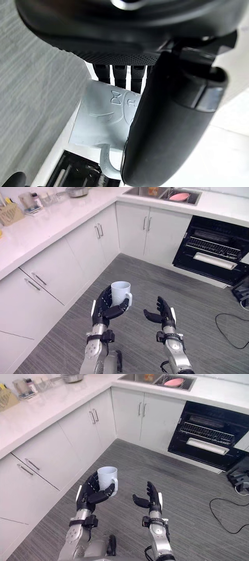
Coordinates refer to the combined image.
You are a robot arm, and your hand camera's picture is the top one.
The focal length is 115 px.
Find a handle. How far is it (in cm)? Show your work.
Pixel: (106, 161)
Opposite edges: (101, 147), (113, 178)
Size in pixels = √((113 - 101)² + (178 - 147)²) = 33 px
Actual size ≈ 2.7 cm
Depth = focal length · actual size / size in pixels = 115 · 2.7 / 33 = 9.4 cm
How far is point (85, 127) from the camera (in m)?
0.105
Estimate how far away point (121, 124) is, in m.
0.110
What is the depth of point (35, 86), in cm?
80.3
